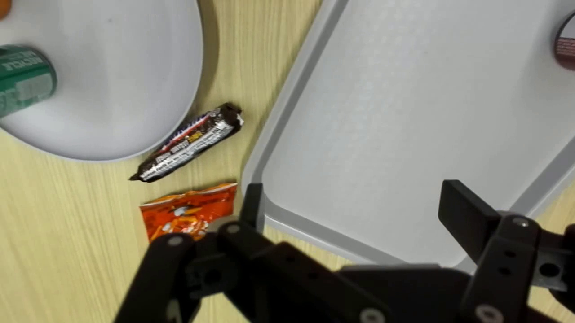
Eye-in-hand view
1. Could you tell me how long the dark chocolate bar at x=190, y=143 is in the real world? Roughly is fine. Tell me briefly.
Measured along its longest side, the dark chocolate bar at x=190, y=143 is about 5 inches.
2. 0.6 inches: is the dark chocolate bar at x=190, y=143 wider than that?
Yep
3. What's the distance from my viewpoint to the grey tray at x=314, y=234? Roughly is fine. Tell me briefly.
Seen from the camera, the grey tray at x=314, y=234 lies at a depth of 15 inches.
